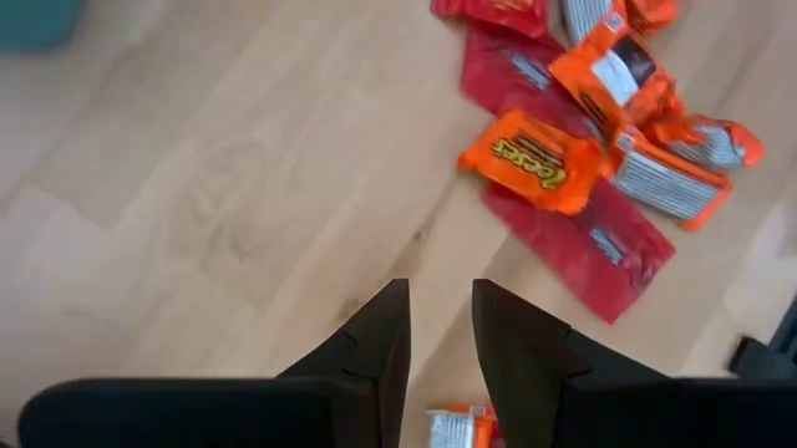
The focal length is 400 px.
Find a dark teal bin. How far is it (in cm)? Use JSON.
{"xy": [37, 20], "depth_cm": 19.7}
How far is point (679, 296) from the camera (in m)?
0.253
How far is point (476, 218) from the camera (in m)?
0.239
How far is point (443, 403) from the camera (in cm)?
23.4
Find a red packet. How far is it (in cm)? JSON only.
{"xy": [602, 247], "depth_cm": 23.7}
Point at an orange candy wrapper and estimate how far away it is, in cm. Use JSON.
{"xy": [524, 154], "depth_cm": 22.7}
